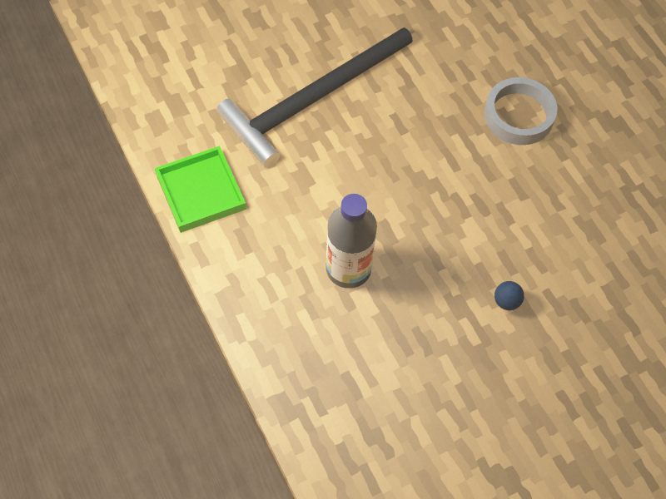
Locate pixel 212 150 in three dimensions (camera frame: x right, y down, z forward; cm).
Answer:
(-16.0, -13.2, 141.0)

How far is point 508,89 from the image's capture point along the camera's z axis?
4.834ft

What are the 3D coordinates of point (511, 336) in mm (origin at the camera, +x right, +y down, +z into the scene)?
(222, 108, 1315)

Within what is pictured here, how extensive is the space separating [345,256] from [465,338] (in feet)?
0.616

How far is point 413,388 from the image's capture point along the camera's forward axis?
4.200ft

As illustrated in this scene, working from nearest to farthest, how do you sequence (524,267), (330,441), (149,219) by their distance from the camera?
(330,441), (524,267), (149,219)

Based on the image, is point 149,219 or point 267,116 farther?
point 149,219

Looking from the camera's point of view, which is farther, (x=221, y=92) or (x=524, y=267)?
(x=221, y=92)

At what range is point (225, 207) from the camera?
1371 mm

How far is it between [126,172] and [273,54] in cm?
107.0

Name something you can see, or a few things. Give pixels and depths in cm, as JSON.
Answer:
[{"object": "tray", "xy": [200, 189], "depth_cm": 139.9}]

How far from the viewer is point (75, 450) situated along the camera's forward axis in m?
2.182

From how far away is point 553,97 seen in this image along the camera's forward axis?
57.33 inches

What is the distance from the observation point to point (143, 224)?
2431 mm

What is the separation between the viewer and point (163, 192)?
4.576 ft

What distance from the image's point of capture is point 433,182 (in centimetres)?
141.6

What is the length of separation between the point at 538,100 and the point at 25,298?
133.2 centimetres

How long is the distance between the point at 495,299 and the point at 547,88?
0.334 meters
